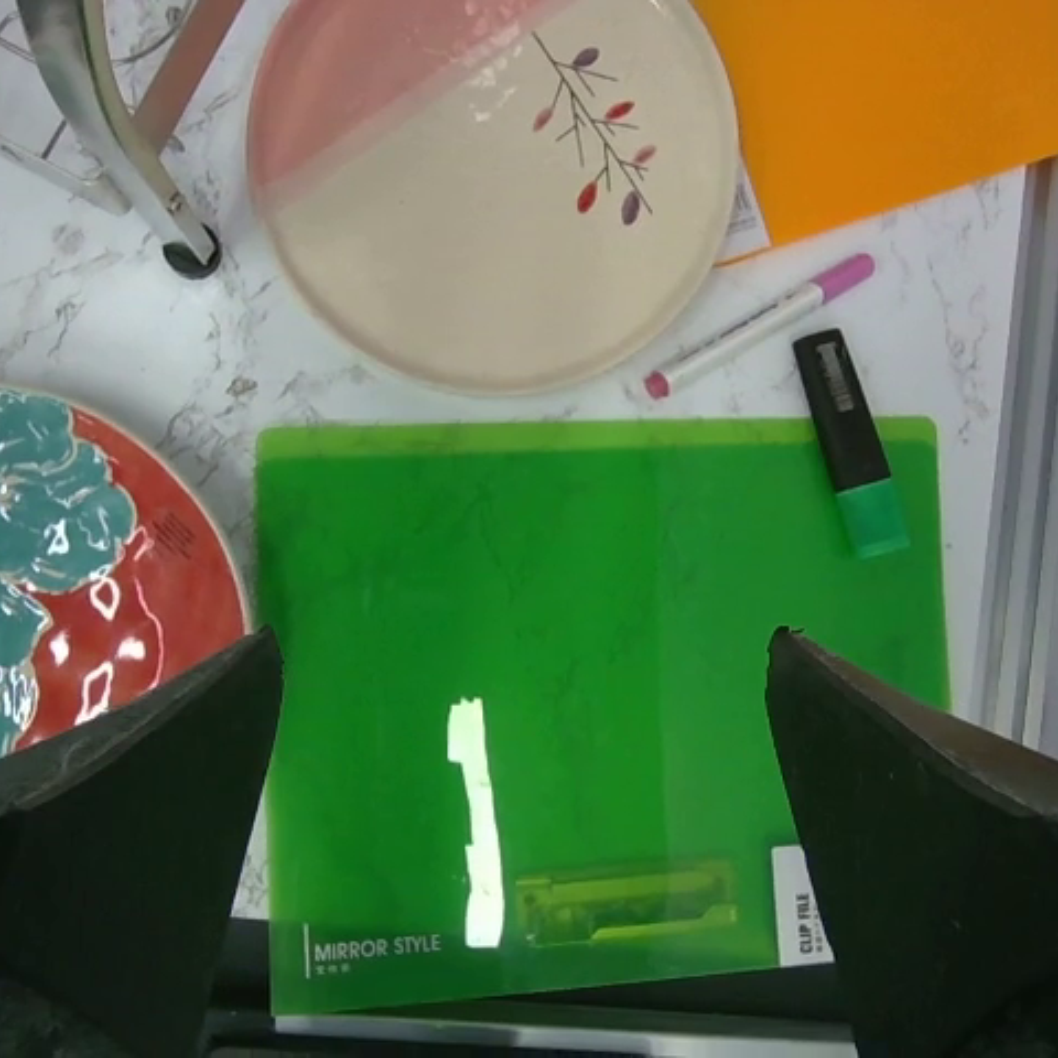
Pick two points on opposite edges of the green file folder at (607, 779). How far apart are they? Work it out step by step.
Physical size ≈ 24.8 cm
Opposite edges: (596, 424), (614, 983)
Apparent size = √((614 - 596)² + (983 - 424)²) = 559 px
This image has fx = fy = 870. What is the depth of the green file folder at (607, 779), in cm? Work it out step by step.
Depth = focal length × physical size / apparent size = 870 × 24.8 / 559 = 38.6 cm
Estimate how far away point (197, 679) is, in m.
0.12
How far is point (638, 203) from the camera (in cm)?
37.7
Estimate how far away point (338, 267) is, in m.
0.37
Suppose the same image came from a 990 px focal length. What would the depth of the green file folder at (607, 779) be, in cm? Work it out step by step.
Depth = focal length × physical size / apparent size = 990 × 24.8 / 559 = 43.9 cm
